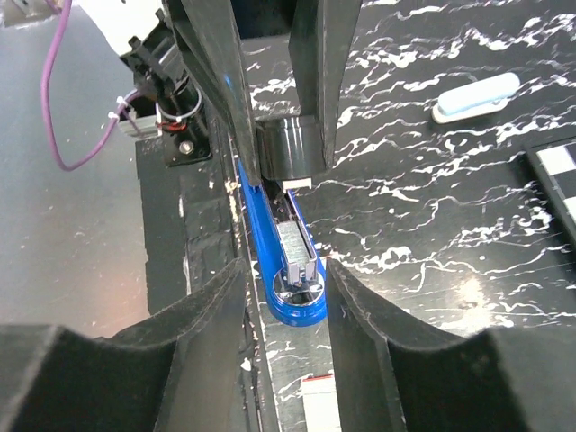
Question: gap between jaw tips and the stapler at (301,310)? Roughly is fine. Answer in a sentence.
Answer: That's about 5 cm.

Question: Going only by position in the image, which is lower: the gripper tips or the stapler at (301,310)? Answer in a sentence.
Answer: In the image, the stapler at (301,310) appears lower than the gripper tips.

